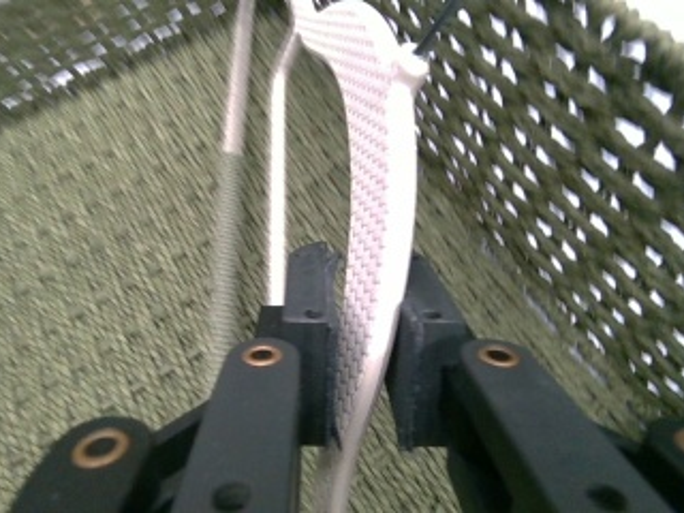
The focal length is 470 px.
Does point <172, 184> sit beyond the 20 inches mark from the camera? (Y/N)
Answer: N
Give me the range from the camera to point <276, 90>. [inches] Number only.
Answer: 10.0
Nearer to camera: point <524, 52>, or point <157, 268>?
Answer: point <524, 52>
